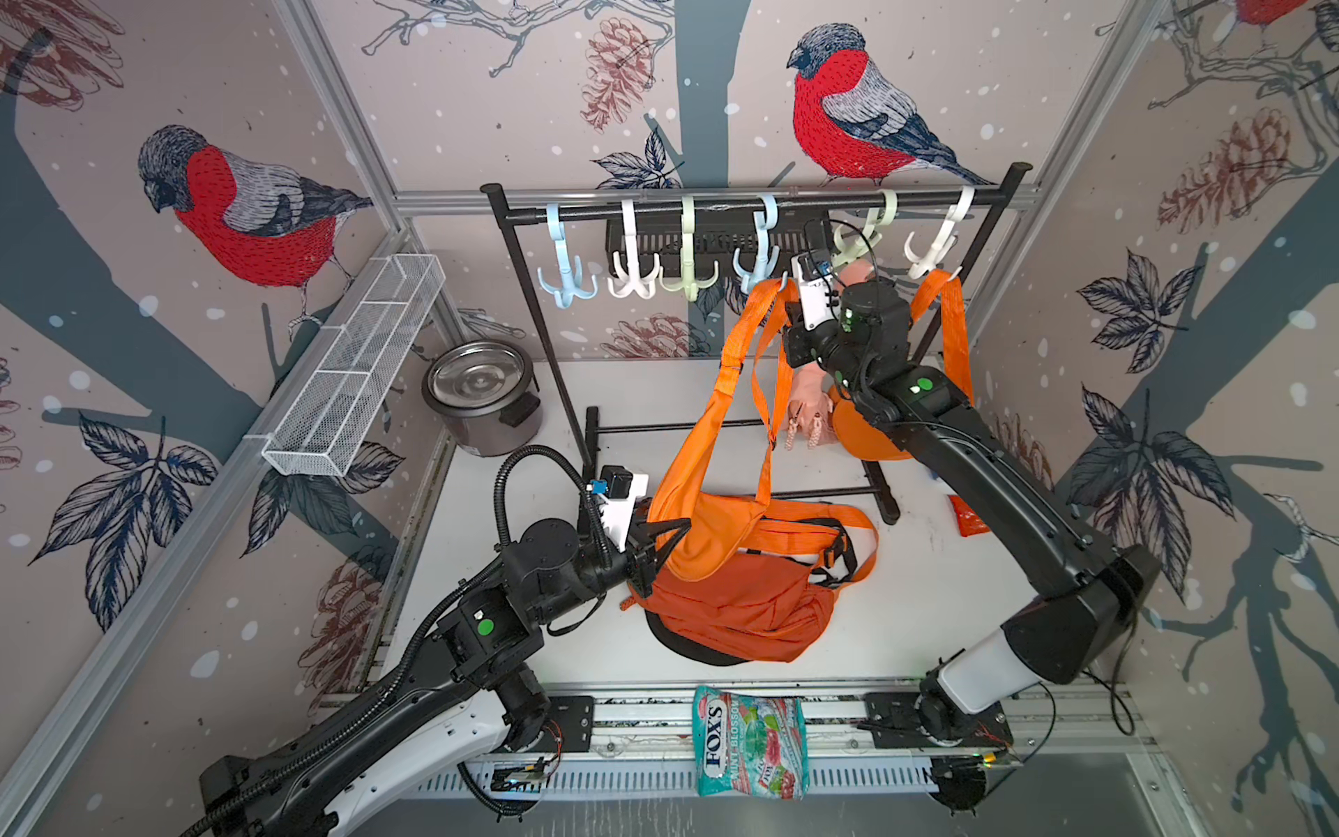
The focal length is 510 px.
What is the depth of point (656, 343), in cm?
124.5
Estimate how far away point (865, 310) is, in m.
0.520
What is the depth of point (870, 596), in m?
0.870
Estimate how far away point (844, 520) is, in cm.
96.1
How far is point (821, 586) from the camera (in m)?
0.848
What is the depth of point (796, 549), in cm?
91.5
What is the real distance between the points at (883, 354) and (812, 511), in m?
0.508
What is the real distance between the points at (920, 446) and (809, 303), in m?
0.221
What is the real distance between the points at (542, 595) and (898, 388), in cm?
42.0
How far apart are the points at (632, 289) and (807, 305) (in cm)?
23.2
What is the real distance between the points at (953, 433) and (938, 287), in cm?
30.8
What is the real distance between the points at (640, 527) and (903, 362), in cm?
35.1
